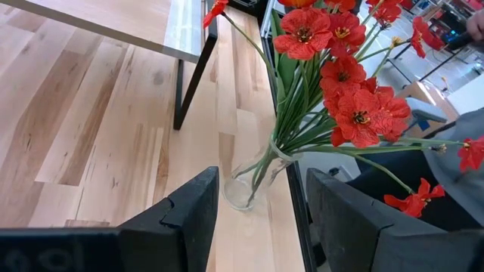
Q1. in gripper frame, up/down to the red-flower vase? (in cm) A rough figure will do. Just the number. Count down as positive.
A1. 13

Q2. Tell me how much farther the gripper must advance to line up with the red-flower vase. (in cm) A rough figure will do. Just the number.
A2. 22

